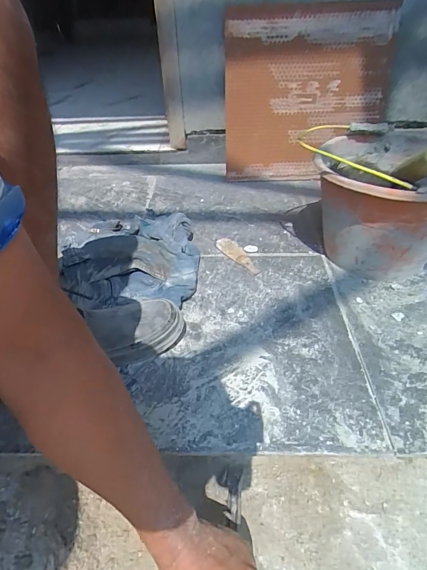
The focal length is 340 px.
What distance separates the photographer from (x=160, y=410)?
1.511 feet

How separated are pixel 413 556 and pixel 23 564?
464 millimetres

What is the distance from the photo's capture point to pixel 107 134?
1.17 metres

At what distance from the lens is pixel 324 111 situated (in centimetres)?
87.0

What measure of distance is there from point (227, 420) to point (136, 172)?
80.5 cm

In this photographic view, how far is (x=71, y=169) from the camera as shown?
105.9 cm

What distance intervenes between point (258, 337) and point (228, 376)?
89mm

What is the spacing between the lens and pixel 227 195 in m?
0.90

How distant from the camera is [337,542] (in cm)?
43.1

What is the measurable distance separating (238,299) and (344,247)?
215 mm

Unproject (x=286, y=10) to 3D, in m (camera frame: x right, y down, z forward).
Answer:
(0.161, -0.600, 0.748)

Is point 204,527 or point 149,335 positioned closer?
point 204,527

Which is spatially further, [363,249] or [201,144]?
[201,144]

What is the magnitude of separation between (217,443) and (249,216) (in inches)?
21.19

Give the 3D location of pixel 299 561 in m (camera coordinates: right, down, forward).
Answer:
(0.106, 0.340, 0.421)

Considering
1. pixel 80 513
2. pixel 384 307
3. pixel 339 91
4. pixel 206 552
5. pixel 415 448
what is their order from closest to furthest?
pixel 206 552
pixel 415 448
pixel 80 513
pixel 384 307
pixel 339 91

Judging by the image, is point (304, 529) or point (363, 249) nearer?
point (304, 529)

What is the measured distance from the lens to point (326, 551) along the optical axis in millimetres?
426

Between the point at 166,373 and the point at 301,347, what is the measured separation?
21.0 centimetres

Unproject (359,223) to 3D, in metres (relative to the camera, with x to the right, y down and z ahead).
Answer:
(0.242, -0.103, 0.566)

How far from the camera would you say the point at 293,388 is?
478mm

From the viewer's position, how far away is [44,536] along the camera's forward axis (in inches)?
16.28

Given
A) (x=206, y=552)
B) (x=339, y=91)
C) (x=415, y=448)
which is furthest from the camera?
(x=339, y=91)
